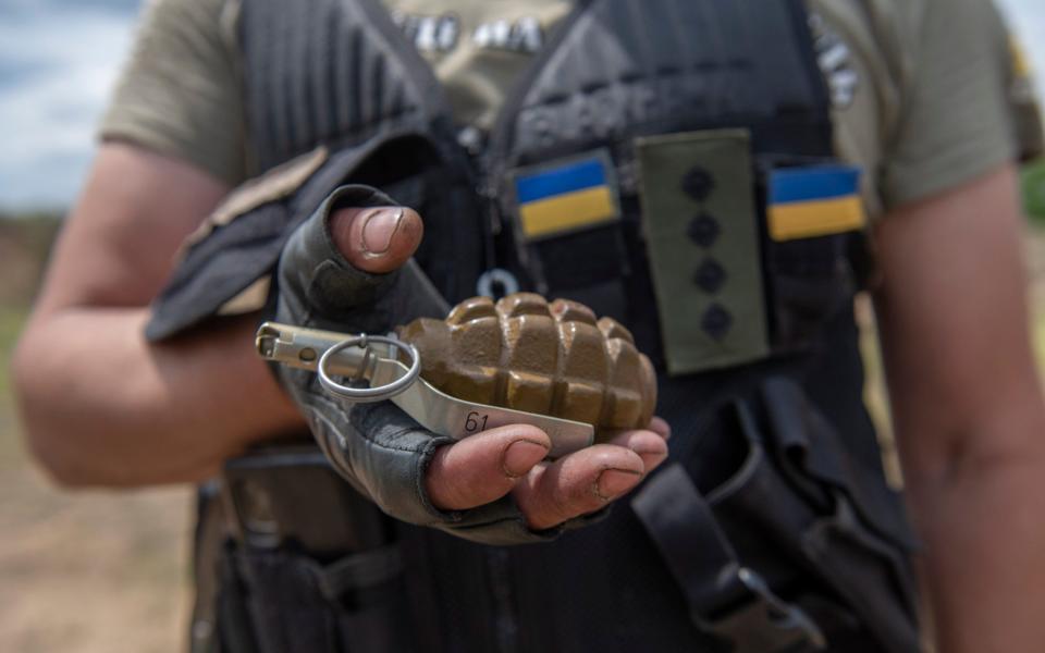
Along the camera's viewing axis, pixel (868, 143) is 797 mm out.
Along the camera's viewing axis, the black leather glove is 512 mm out.
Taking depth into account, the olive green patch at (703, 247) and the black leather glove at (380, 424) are 254 mm apart.
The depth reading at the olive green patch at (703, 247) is 710 mm.
